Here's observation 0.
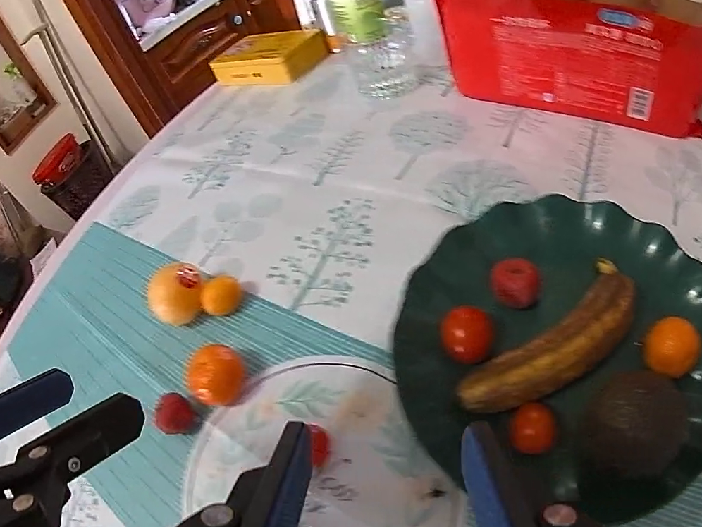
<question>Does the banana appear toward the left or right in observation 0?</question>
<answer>Right</answer>
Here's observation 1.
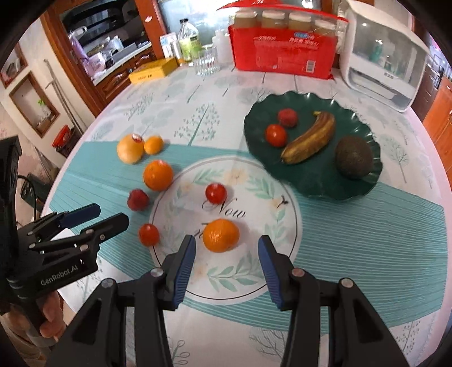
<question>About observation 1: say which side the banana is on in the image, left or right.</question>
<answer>Right</answer>
